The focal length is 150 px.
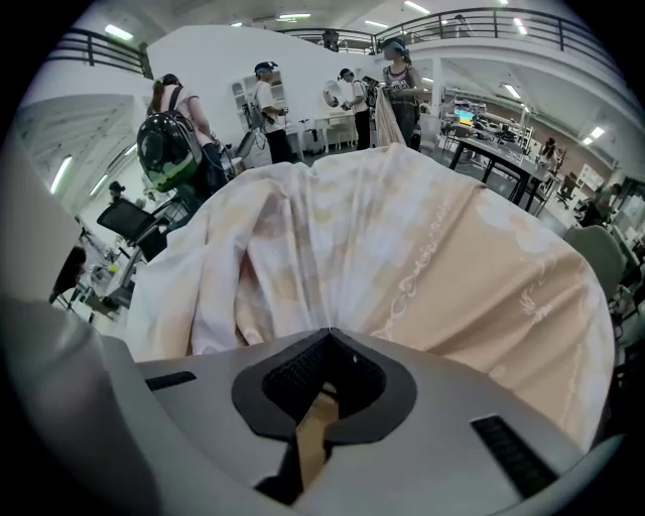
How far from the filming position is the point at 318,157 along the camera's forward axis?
2.750 meters

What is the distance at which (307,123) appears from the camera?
8.399 feet

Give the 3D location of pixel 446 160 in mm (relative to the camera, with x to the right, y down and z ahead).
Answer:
(2296, -1895, 2286)

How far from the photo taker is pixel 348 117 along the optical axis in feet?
8.312

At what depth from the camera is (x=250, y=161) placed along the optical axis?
2.606 meters

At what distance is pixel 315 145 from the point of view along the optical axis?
276.7 cm

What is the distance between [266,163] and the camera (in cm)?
257.2

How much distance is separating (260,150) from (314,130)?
1.159 meters

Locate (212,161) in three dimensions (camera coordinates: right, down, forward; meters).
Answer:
(-0.777, -0.615, 0.744)

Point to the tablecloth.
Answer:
(403, 233)

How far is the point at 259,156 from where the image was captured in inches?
96.98

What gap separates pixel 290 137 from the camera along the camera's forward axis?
260.0 centimetres
